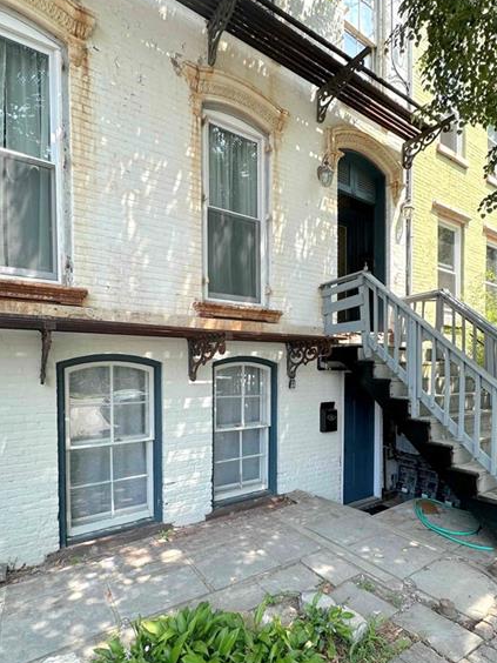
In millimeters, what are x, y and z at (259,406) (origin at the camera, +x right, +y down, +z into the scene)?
(156, 1029, 5399)

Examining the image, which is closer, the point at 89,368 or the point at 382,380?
the point at 89,368

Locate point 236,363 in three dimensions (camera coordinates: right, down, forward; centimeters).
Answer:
(-13, 44, 516)

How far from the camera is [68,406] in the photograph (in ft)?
13.3

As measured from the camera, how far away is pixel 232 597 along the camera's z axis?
9.76 ft

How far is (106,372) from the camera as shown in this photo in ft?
14.2

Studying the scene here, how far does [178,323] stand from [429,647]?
3245 mm

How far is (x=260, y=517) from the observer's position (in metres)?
4.57

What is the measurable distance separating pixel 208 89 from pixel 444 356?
402cm

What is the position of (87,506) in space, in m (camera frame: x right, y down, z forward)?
(-1.63, 1.80, 4.11)

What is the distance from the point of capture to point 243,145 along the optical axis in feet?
17.8

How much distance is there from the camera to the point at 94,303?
413 centimetres

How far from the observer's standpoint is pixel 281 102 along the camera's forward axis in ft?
18.8

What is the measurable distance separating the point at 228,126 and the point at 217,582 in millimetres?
5000

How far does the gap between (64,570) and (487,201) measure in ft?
20.9

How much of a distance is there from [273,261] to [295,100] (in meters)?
2.29

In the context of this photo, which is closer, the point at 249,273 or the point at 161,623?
the point at 161,623

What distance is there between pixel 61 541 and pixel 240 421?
7.57 ft

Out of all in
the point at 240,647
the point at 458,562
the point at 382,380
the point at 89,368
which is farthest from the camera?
the point at 382,380

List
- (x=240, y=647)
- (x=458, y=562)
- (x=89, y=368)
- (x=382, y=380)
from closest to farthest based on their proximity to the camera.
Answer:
(x=240, y=647)
(x=458, y=562)
(x=89, y=368)
(x=382, y=380)

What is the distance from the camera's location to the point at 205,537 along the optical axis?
410 cm

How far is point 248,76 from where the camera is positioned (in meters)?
5.45

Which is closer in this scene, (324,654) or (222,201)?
(324,654)
